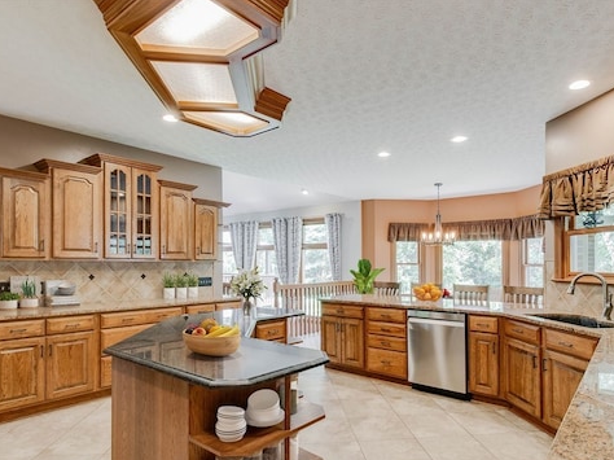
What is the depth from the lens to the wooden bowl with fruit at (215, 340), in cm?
175.6
